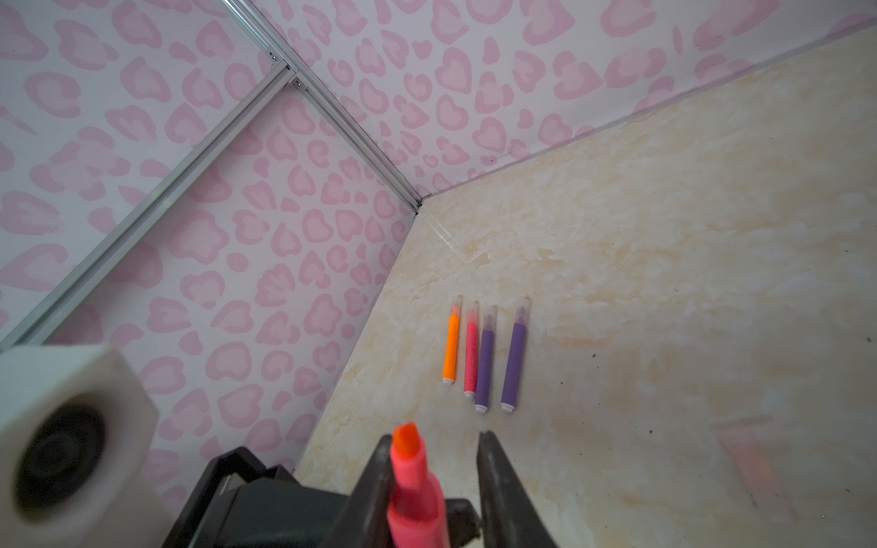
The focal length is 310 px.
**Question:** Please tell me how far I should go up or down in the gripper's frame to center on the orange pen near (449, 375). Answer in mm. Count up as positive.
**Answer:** -212

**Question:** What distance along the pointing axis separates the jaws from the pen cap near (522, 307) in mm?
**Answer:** 276

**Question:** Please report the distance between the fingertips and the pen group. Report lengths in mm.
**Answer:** 311

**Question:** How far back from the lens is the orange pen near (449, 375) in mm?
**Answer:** 414

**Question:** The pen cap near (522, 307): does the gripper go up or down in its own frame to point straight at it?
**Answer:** down

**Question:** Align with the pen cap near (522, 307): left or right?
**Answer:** right

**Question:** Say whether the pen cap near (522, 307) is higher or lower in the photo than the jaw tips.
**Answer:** higher

